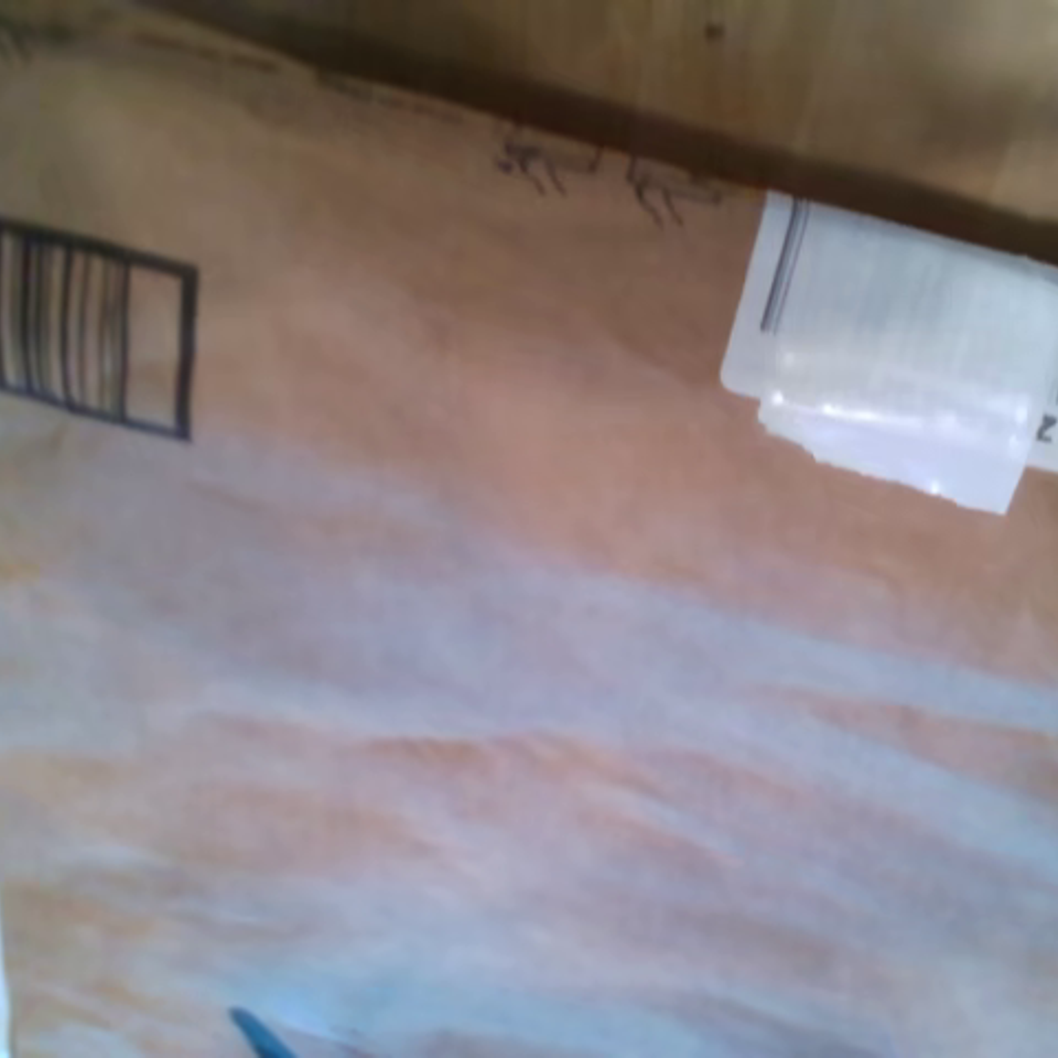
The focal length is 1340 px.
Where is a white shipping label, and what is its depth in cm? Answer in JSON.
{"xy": [948, 351], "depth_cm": 24.2}
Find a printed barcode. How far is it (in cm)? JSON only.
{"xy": [45, 309], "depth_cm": 27.5}
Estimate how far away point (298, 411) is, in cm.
26.6
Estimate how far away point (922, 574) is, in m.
0.260
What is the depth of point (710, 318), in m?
0.243
